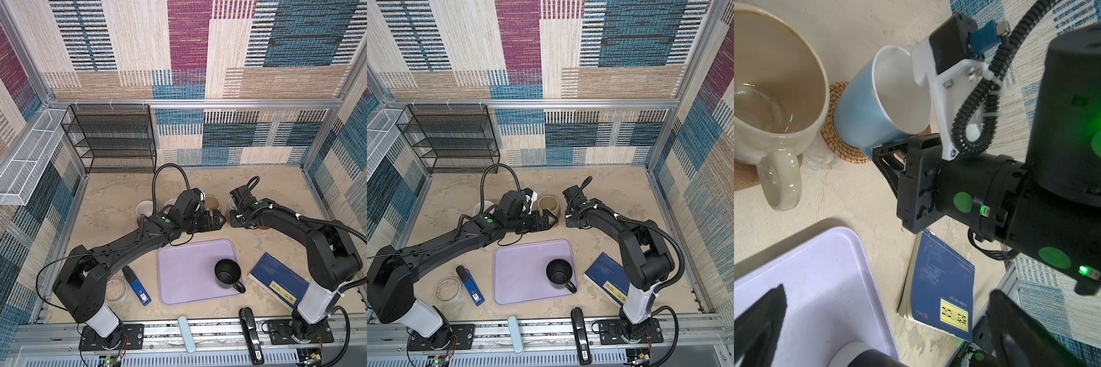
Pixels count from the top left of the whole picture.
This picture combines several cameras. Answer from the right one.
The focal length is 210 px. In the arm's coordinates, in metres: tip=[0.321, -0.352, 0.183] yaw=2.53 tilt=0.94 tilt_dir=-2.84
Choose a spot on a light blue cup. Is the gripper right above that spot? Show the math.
Light blue cup: at (860, 113)
Where the gripper would land: (780, 265)
Offset right in the image ≈ 0.039 m
Offset up in the image ≈ 0.139 m
Image right, in the arm's axes = (cos(yaw), sin(yaw)) = (cos(2.53), sin(2.53)) = (-0.819, 0.574)
Image up, in the arm's axes = (-sin(yaw), cos(yaw)) = (-0.574, -0.819)
Move = offset right × image right + offset up × image up = 0.039 × (-0.819, 0.574) + 0.139 × (-0.574, -0.819) = (-0.112, -0.091) m
Goal = tip + move = (0.321, -0.352) + (-0.112, -0.091) = (0.209, -0.443) m
Length of the move = √((-0.112)² + (-0.091)²) = 0.144 m
Lined up (within 0.02 m)? 0.144 ≥ 0.02, so no
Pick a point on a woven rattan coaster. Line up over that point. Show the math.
Woven rattan coaster: at (836, 143)
Where the gripper would land: (780, 265)
Offset right in the image ≈ 0.050 m
Offset up in the image ≈ 0.135 m
Image right, in the arm's axes = (cos(yaw), sin(yaw)) = (cos(2.53), sin(2.53)) = (-0.819, 0.574)
Image up, in the arm's axes = (-sin(yaw), cos(yaw)) = (-0.574, -0.819)
Move = offset right × image right + offset up × image up = 0.050 × (-0.819, 0.574) + 0.135 × (-0.574, -0.819) = (-0.118, -0.082) m
Goal = tip + move = (0.321, -0.352) + (-0.118, -0.082) = (0.203, -0.434) m
Length of the move = √((-0.118)² + (-0.082)²) = 0.144 m
Already lined up (within 0.02 m)? 0.144 ≥ 0.02, so no
